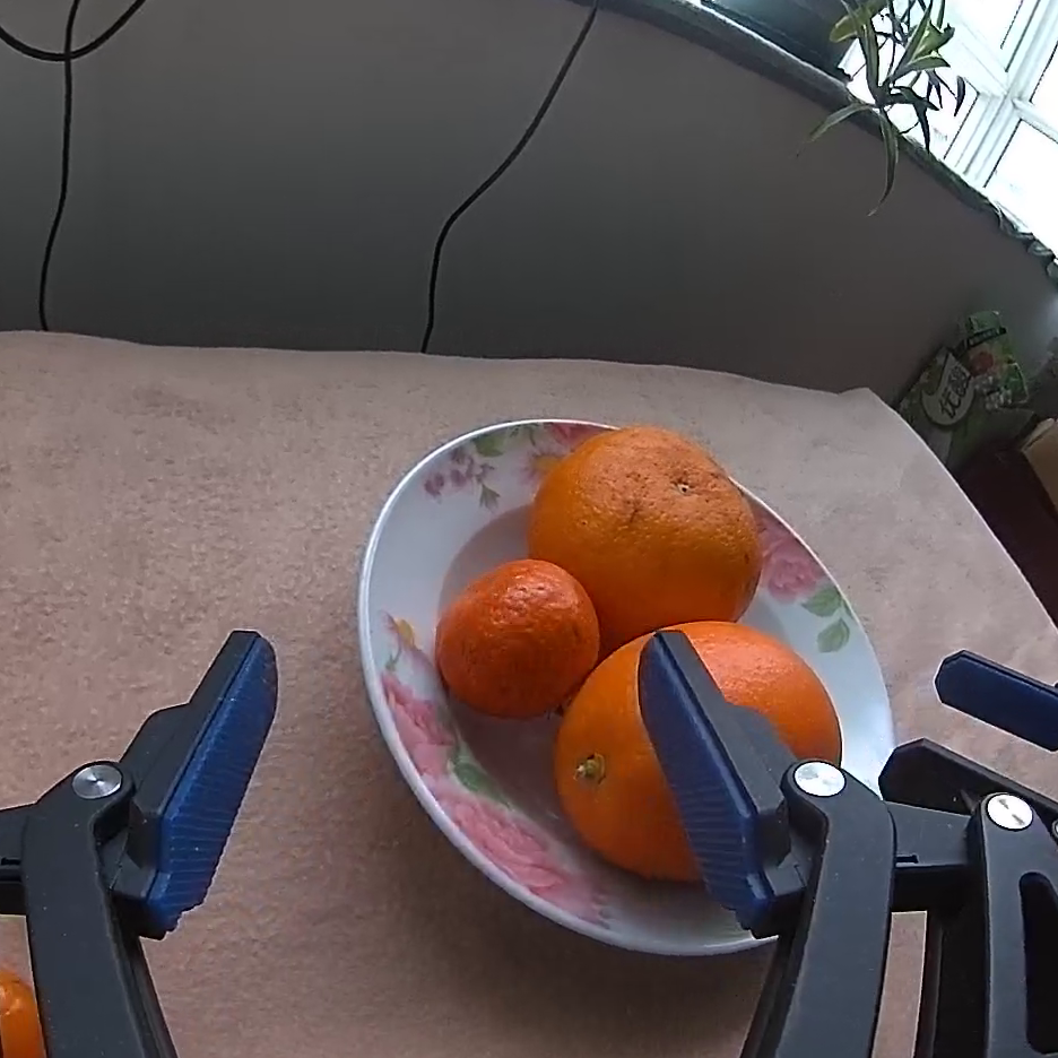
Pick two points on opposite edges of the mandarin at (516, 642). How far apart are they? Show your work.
Real size: about 4.0 cm
Opposite edges: (461, 701), (577, 580)
Size in pixels = sqrt((577 - 461)^2 + (701 - 580)^2) = 168 px
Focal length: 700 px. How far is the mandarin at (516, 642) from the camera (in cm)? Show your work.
Distance = focal length * real size / size in pixels = 700 * 4.0 / 168 = 16.7 cm
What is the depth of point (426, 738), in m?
0.147
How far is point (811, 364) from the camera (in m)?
0.640
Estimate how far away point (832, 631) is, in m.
0.216
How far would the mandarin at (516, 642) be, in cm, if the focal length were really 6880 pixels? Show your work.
Distance = focal length * real size / size in pixels = 6880 * 4.0 / 168 = 163.8 cm
